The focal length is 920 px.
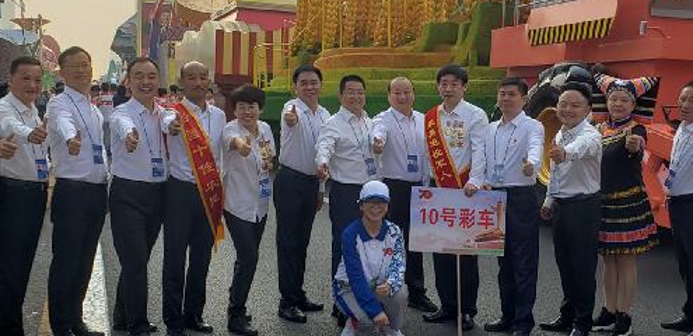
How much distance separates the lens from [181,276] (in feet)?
18.2

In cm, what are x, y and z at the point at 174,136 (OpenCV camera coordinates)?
(-101, -19, 545)

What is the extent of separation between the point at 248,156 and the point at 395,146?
3.39ft

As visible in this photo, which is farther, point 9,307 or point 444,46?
point 444,46

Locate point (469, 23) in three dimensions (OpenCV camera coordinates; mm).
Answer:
(1796, -2112, 13241)

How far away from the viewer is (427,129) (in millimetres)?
6108

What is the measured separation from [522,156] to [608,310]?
109 centimetres

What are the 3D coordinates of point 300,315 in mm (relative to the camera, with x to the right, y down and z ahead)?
(-293, 943, 5928)

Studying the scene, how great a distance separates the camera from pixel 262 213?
586 centimetres

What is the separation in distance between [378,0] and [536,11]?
8480 millimetres

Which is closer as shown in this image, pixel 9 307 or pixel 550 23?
pixel 9 307

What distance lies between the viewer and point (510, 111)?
5.75 metres

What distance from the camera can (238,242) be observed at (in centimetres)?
575

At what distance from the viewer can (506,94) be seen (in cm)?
572

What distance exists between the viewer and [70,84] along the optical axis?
17.2ft

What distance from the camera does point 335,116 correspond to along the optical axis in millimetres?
6093

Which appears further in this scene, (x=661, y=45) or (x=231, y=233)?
(x=661, y=45)

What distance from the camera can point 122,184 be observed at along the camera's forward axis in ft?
17.5

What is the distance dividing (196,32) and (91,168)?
23.6m

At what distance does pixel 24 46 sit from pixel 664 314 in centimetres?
6889

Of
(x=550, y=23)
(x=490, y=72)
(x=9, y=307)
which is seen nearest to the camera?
(x=9, y=307)

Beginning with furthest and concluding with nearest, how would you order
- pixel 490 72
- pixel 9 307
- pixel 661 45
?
pixel 490 72 > pixel 661 45 > pixel 9 307

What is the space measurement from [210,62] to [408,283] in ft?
61.7
